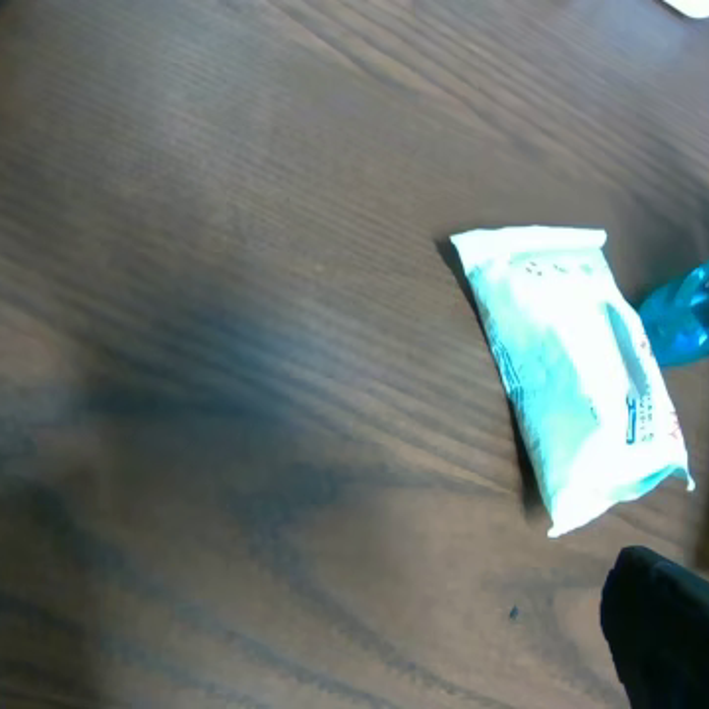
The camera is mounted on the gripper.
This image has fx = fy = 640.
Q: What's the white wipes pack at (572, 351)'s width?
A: Probably around 0.057 meters.
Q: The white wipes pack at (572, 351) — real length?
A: Roughly 0.114 meters at its longest.
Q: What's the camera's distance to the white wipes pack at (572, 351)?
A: About 0.238 meters.
